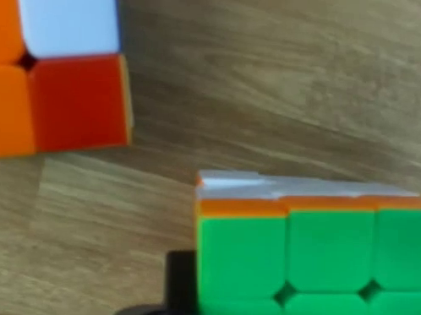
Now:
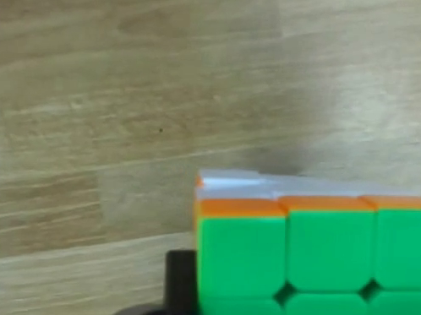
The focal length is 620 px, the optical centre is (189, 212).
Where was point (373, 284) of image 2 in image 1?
moved
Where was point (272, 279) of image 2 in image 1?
moved
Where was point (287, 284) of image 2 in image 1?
moved
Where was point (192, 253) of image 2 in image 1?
on the gripper
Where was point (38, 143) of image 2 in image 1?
out of view
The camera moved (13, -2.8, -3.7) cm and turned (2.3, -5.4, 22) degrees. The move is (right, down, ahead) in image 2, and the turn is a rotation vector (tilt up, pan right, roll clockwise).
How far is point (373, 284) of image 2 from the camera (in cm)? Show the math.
In image 1: it moved, so can't triangulate
Depth ~ 13.6 cm
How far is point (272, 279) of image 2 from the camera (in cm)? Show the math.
In image 1: it moved, so can't triangulate
Depth ~ 13.3 cm
